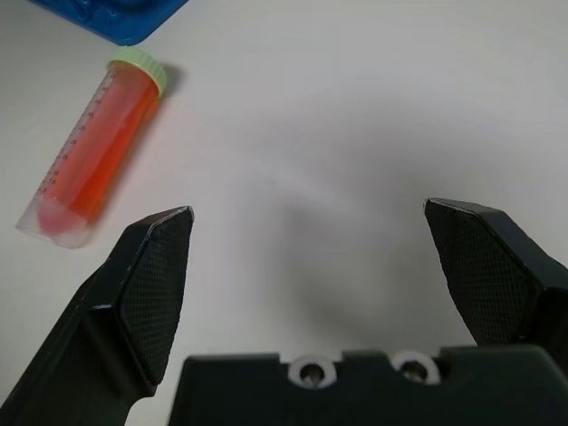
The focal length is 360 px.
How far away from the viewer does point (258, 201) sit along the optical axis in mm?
174

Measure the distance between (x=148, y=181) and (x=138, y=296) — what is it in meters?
0.14

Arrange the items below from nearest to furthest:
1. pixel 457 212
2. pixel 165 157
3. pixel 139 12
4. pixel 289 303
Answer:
pixel 457 212, pixel 289 303, pixel 165 157, pixel 139 12

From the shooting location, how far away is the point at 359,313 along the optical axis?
0.471ft

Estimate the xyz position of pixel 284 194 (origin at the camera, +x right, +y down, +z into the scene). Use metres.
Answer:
(0.000, -0.009, 0.175)

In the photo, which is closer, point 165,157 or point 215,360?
point 215,360

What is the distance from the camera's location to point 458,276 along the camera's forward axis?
86 millimetres

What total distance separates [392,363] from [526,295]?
1.11 inches

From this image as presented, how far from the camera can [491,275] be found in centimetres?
7.3

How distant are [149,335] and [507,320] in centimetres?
6.8

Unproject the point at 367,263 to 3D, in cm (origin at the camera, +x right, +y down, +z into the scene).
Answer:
(3.6, 2.1, 15.3)

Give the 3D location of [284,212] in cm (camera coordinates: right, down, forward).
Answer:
(0.0, 0.0, 17.0)

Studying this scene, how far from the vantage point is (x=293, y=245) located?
0.531 feet

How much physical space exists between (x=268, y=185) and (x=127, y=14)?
176 mm

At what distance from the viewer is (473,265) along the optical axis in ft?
0.26

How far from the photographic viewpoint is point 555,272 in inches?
2.42

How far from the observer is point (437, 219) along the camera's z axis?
0.10 metres

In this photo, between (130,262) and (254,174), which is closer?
(130,262)

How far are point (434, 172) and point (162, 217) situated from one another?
0.13 m

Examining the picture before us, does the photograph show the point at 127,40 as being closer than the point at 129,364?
No

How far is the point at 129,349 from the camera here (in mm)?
62

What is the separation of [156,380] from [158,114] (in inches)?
6.85

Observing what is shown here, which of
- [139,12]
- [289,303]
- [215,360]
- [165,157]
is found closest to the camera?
[215,360]
